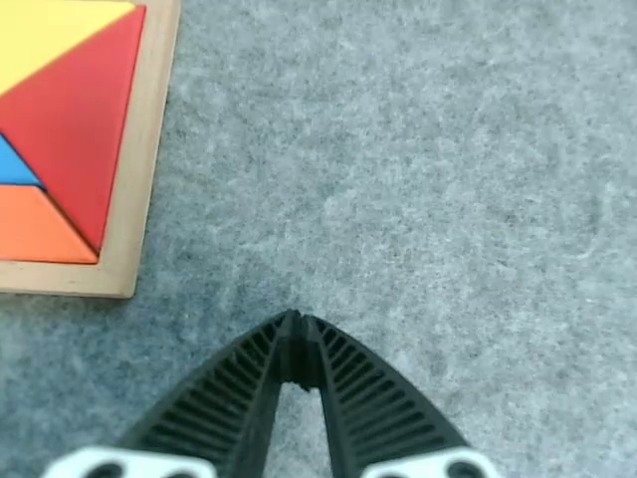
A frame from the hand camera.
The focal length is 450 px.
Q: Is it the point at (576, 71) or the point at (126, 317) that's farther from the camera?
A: the point at (576, 71)
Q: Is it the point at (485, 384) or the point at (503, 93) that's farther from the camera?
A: the point at (503, 93)
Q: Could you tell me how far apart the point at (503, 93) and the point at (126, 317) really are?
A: approximately 16.0 centimetres
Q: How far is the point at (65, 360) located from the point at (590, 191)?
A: approximately 18.9 centimetres
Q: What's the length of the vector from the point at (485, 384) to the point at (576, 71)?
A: approximately 12.8 centimetres
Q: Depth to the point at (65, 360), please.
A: approximately 14.3 centimetres
